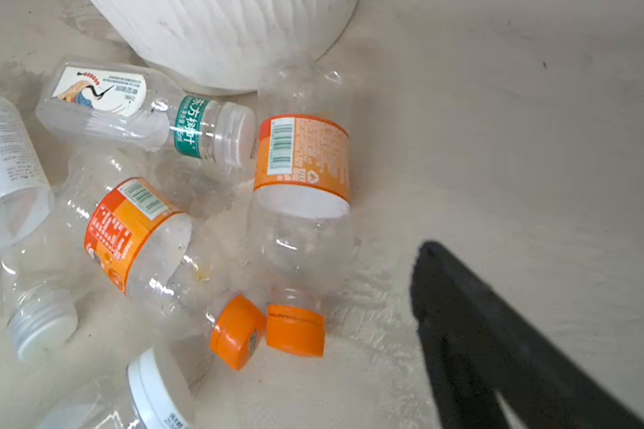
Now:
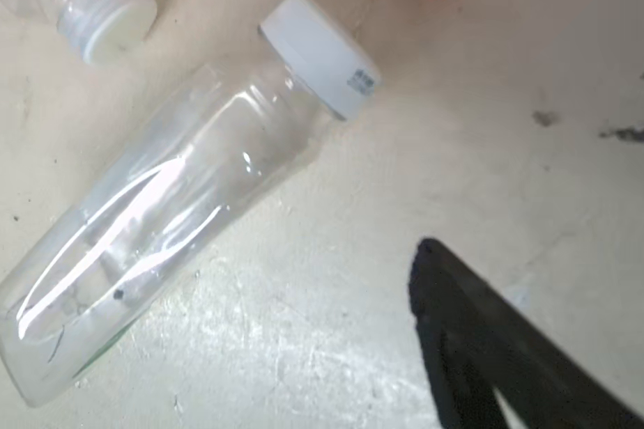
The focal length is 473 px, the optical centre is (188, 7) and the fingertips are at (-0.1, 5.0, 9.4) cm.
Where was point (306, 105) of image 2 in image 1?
out of view
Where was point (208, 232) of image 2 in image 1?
out of view
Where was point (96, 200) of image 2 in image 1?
out of view
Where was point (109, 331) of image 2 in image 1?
out of view
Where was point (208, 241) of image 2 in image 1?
out of view
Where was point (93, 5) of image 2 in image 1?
[37, 313]
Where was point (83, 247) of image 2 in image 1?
out of view
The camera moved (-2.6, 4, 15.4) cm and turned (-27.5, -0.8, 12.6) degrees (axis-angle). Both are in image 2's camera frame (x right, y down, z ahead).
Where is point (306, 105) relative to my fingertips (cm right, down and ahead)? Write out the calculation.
Same point in image 1: out of view, so can't triangulate
Estimated depth ≈ 14.4 cm
Right of the camera ≈ 3.6 cm
Down from the camera ≈ 2.8 cm
Offset = (right, down, depth) − fingertips = (3.6, 2.8, 14.4) − (-0.1, 5.0, 9.4) = (3.7, -2.2, 5.0) cm
Between the fingers? no
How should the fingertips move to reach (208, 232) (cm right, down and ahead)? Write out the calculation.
Same point in image 1: out of view, so can't triangulate
Estimated depth ≈ 14.2 cm
Right of the camera ≈ 0.6 cm
Down from the camera ≈ 6.4 cm
Offset = (right, down, depth) − fingertips = (0.6, 6.4, 14.2) − (-0.1, 5.0, 9.4) = (0.7, 1.4, 4.8) cm
Between the fingers? no
